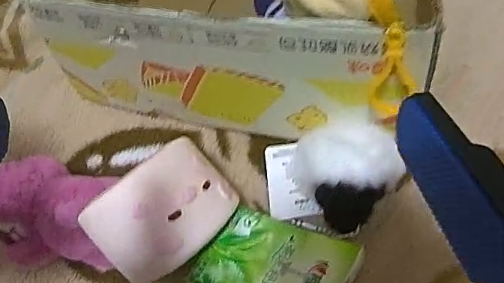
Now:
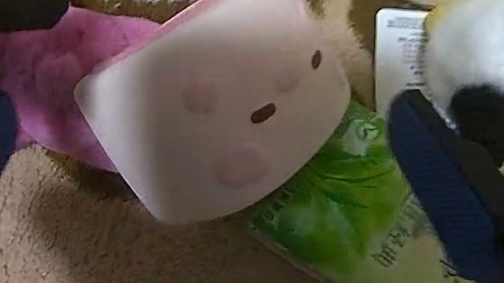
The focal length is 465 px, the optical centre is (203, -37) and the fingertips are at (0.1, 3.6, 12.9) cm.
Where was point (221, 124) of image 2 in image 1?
[152, 223]
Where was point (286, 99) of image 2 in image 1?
[189, 207]
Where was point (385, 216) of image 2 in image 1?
[262, 266]
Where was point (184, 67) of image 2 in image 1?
[130, 198]
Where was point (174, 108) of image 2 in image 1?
[126, 220]
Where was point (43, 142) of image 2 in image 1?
[64, 256]
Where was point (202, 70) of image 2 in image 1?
[139, 198]
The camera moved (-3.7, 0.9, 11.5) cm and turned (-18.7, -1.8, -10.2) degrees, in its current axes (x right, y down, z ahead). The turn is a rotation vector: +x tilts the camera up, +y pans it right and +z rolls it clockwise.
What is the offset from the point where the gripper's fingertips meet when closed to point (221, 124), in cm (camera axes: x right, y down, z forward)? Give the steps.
In image 1: (152, 223)
Lens distortion: too large to triangulate
Depth by eye ≈ 11.0 cm
Right of the camera ≈ 0.4 cm
Down from the camera ≈ 4.0 cm
Offset = (right, down, depth) − fingertips = (0.4, 4.0, 11.0) − (0.1, 3.6, 12.9) = (0.3, 0.4, -1.9) cm
Between the fingers? yes
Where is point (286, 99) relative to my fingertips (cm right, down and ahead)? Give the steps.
In image 1: (189, 207)
Lens distortion: too large to triangulate
Depth by eye ≈ 11.7 cm
Right of the camera ≈ 2.2 cm
Down from the camera ≈ 3.6 cm
Offset = (right, down, depth) − fingertips = (2.2, 3.6, 11.7) − (0.1, 3.6, 12.9) = (2.1, 0.0, -1.2) cm
Between the fingers? maybe
